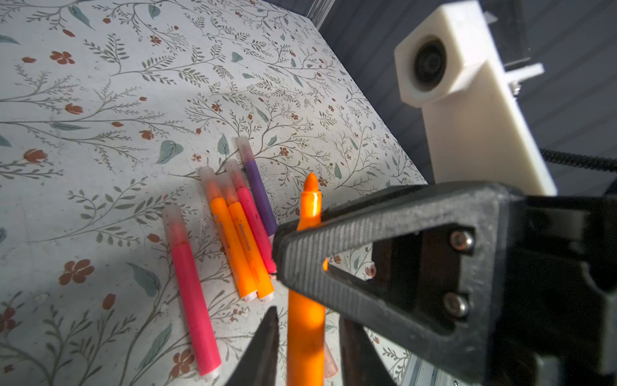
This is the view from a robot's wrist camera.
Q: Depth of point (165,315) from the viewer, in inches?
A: 6.6
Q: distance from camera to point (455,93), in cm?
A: 9.8
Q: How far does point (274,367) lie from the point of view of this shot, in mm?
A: 70
